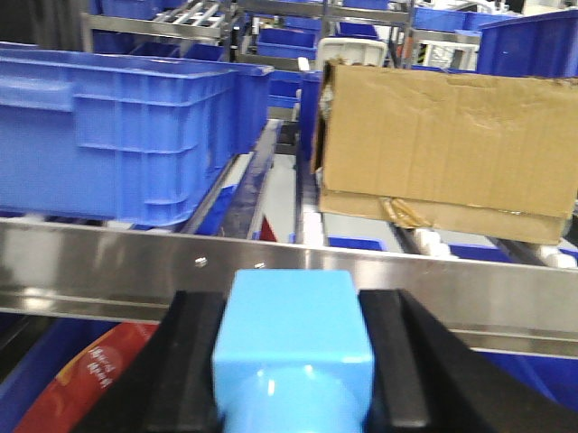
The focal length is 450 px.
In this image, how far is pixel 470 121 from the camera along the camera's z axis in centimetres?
51.0

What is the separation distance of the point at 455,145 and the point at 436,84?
0.242 ft

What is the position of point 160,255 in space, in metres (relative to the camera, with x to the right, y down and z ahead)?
(-0.119, 0.049, 0.410)

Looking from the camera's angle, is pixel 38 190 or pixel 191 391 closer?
pixel 191 391

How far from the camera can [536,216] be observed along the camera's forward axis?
0.53m

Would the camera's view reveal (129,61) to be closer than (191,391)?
No

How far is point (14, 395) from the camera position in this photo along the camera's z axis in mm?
702

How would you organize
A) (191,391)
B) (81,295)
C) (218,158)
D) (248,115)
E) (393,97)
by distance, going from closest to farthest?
(191,391) → (81,295) → (393,97) → (218,158) → (248,115)

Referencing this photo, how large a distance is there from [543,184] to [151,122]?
1.432 feet

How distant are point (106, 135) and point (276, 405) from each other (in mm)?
419

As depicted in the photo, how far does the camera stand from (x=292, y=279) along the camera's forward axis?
0.355 feet

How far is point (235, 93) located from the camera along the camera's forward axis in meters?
0.72

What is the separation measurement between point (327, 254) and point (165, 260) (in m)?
0.15

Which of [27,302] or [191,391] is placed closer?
[191,391]

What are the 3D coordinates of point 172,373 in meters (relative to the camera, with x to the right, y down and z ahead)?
(-0.022, 0.032, 0.083)

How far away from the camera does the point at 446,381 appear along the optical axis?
77mm

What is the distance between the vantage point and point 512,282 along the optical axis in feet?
1.46

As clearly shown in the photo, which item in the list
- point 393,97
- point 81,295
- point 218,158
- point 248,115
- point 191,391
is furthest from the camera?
point 248,115

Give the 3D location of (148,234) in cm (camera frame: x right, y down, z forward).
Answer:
(-12.8, 2.8, 40.5)

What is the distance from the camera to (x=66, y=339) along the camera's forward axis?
853 mm

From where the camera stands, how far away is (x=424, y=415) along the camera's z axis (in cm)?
7.7

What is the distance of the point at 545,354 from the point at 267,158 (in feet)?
1.60

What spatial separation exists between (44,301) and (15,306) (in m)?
0.03
